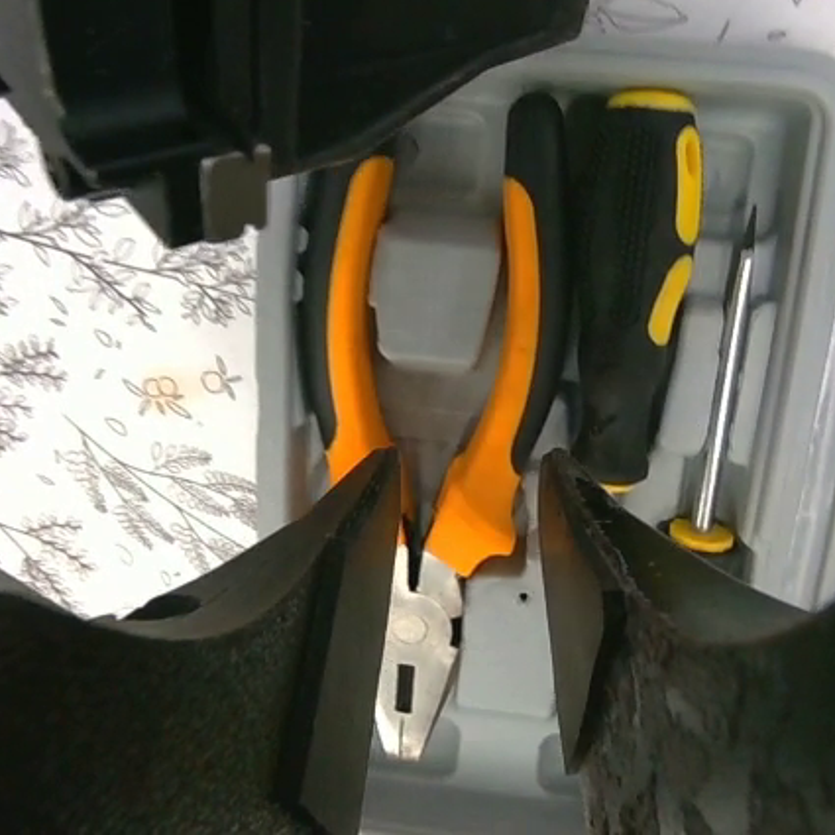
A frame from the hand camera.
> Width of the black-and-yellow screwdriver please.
about 0.9 inches
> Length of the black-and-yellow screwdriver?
about 3.2 inches
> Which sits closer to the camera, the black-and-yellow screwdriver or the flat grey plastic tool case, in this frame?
the black-and-yellow screwdriver
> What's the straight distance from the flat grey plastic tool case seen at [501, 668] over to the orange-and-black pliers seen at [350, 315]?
about 3.7 inches
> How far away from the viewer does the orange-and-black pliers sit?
about 6.6 inches
